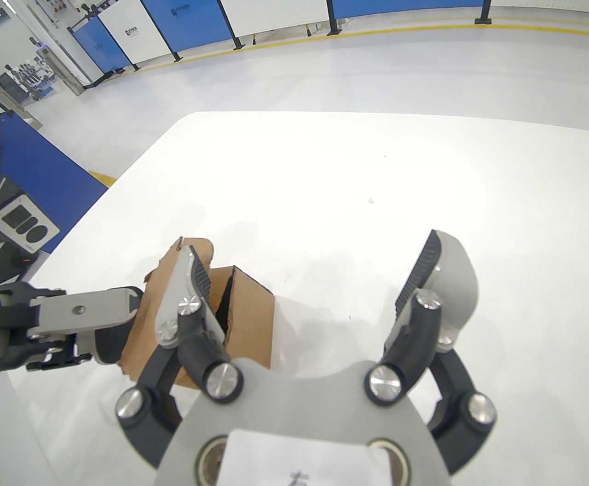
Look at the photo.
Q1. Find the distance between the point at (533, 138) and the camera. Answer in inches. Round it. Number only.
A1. 11

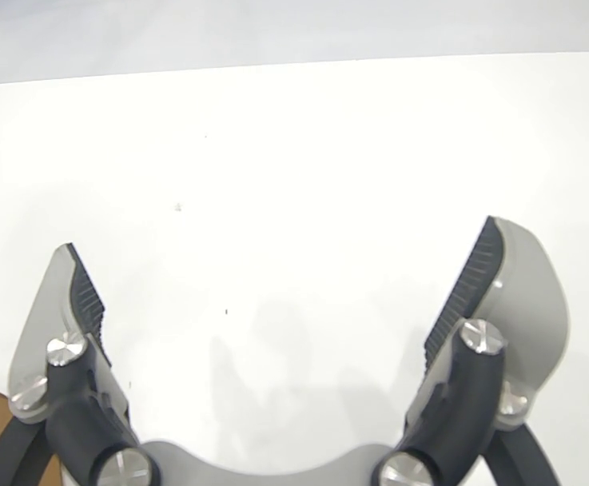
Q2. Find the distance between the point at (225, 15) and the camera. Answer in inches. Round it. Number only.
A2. 72

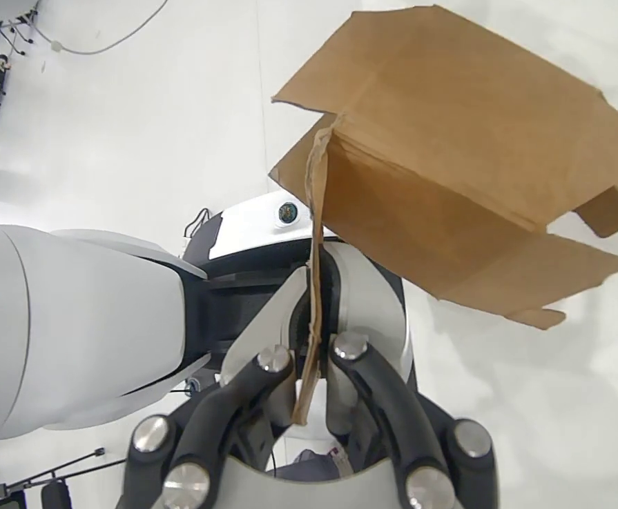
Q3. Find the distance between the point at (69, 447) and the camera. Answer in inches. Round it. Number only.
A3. 87

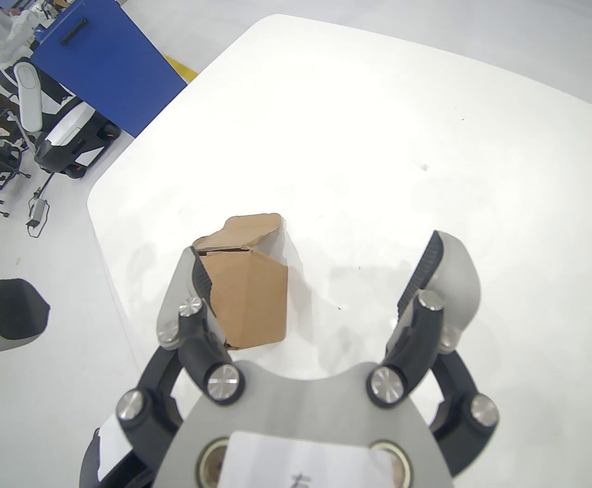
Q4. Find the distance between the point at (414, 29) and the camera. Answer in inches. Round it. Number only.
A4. 52

